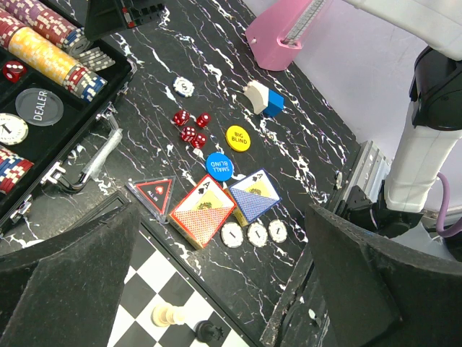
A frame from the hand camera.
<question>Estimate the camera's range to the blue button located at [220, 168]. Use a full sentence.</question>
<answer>The distance from the camera to the blue button located at [220, 168] comes out to 46.4 centimeters.</answer>
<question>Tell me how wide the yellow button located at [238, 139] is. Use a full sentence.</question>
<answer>The physical width of the yellow button located at [238, 139] comes out to 5.0 centimeters.</answer>
